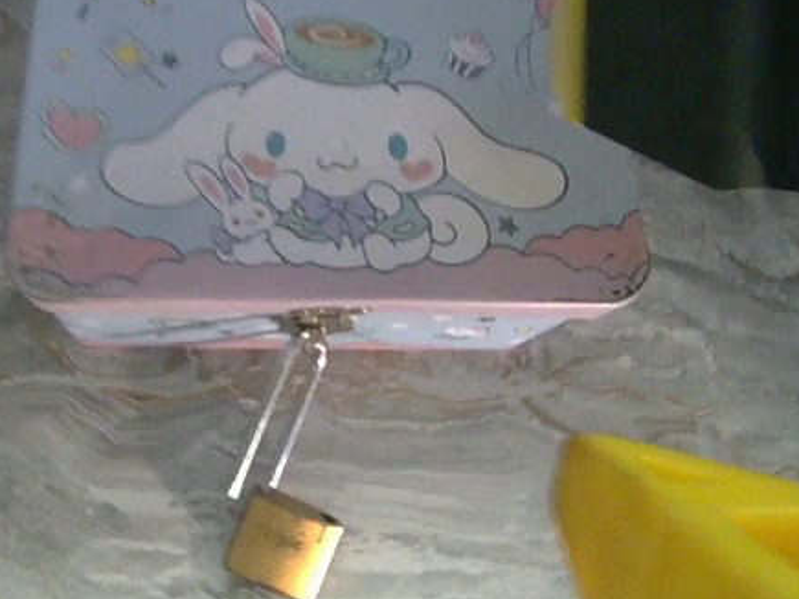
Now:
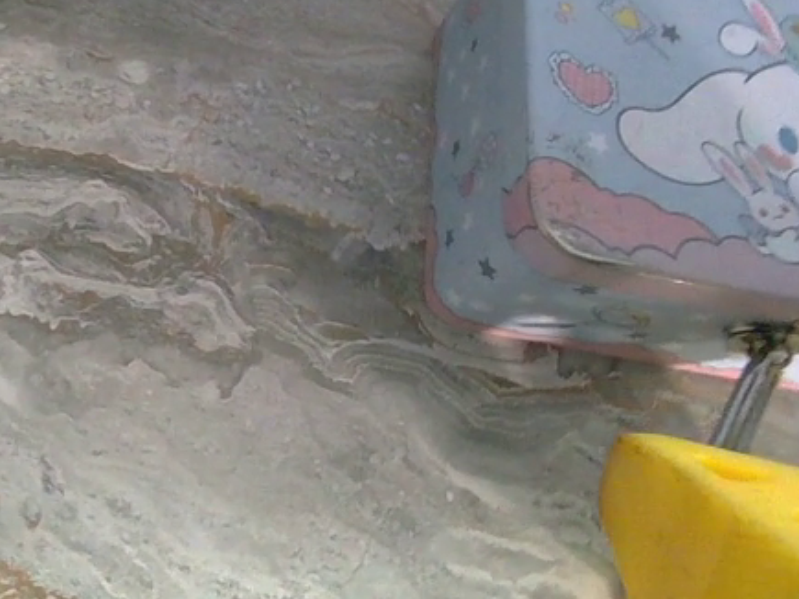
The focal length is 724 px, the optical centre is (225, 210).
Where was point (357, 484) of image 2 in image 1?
[2, 515]
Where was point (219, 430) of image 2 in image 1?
out of view
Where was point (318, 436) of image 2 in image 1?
out of view
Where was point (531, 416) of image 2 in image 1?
[170, 423]
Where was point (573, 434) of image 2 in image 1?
[211, 433]
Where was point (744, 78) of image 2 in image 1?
[239, 90]
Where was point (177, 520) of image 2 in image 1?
out of view
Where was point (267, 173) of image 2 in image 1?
out of view
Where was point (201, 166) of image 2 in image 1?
out of view
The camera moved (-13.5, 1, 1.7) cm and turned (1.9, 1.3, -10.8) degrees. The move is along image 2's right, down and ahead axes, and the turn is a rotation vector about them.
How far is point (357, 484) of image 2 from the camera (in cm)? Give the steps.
Same point in image 1: (2, 515)
Lens distortion: small
With the camera's turn undone = (2, 515) rotated by (-1.9, -1.3, 10.8) degrees = (-76, 496)
Disparity in x = -76 - 357 = -433 px
Pixels from centre = -76 - 225 = -301 px
Depth = (focal length · move right - pixels from centre · move ahead) / disparity = (724 · (-13.5) - (-301) · 1.7) / (-433) = (-9774 - (-511.7)) / (-433) = -9262.3 / (-433) = 21.4 cm
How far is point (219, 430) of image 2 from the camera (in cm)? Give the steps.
Same point in image 1: out of view, so can't triangulate
Estimated depth ≈ 21.3 cm
